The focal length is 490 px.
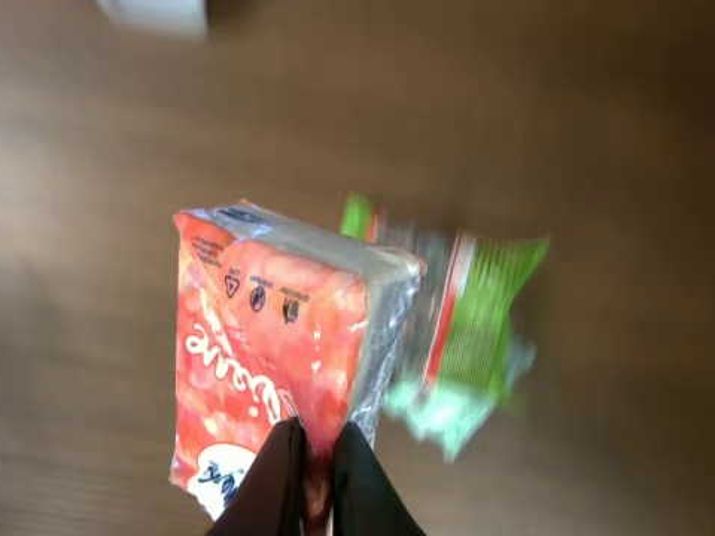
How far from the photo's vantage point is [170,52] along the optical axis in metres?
0.395

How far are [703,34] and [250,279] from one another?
22.46 inches

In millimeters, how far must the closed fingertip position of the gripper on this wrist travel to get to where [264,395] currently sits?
14

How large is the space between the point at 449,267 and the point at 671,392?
0.884ft

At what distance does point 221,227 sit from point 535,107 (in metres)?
0.427

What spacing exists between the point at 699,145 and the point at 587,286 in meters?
0.176

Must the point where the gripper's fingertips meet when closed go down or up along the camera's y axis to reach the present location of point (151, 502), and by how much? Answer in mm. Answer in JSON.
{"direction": "down", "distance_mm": 161}

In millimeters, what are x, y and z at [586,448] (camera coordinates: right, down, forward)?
(208, 165, 457)

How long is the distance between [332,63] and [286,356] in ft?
1.264

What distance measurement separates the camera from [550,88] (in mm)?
455

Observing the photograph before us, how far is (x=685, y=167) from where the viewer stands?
18.83 inches

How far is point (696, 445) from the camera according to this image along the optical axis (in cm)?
47.7

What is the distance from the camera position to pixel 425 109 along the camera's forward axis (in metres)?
0.434

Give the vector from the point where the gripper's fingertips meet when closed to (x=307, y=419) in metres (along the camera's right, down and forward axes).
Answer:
(-0.001, -0.008, -0.009)

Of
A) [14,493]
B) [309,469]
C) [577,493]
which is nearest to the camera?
[309,469]

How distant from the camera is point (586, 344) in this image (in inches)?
18.05

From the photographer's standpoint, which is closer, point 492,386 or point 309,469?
point 309,469

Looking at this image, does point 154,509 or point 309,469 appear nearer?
point 309,469

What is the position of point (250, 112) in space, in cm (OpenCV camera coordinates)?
(-9.1, -13.3, 40.6)

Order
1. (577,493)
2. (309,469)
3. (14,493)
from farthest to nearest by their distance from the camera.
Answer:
(577,493) → (14,493) → (309,469)

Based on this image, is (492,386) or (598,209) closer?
(492,386)

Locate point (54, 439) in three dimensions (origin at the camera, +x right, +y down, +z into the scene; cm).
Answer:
(-24.8, 14.1, 37.5)

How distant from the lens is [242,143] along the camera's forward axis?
405 millimetres

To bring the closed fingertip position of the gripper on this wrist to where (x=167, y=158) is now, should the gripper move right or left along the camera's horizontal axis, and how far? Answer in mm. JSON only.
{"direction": "left", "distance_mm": 152}

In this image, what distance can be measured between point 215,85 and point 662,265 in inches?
17.27

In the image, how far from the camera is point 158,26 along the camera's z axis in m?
0.393

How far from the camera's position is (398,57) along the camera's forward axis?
0.430 metres
